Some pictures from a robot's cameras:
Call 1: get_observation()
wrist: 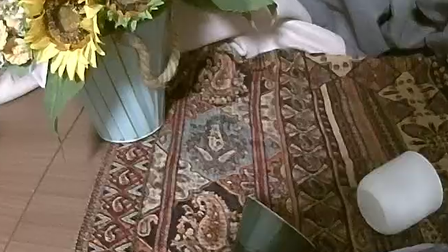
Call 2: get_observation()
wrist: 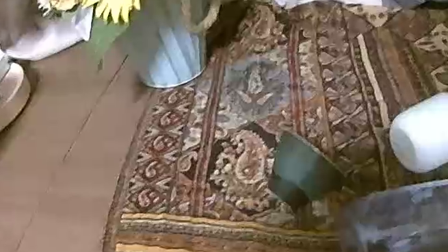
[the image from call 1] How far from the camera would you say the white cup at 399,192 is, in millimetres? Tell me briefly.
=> Roughly 369 mm.
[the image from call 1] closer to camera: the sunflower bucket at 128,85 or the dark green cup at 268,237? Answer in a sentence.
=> It's the dark green cup.
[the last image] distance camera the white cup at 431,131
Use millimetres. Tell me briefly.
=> 373 mm, roughly.
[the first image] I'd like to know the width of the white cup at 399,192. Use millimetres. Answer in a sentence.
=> I'd put it at 84 mm.
